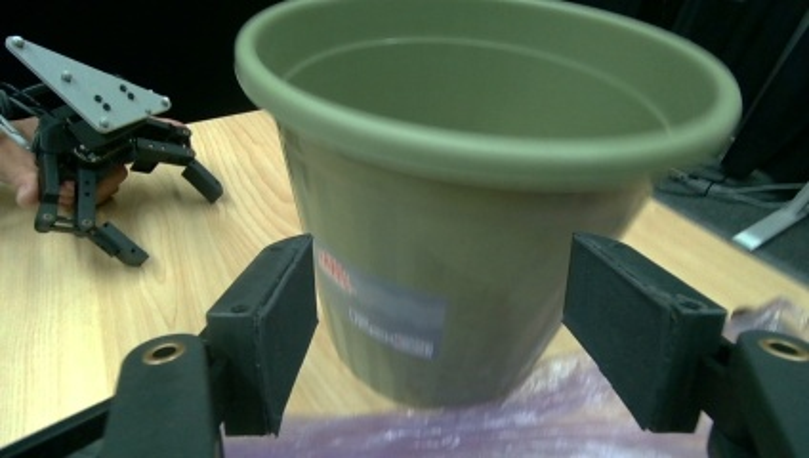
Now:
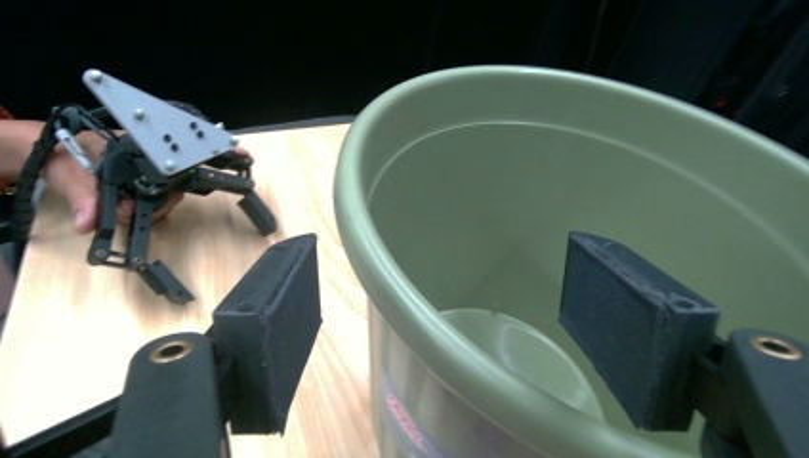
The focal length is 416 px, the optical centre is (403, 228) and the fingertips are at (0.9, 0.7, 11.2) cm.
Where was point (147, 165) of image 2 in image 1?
[82, 125]
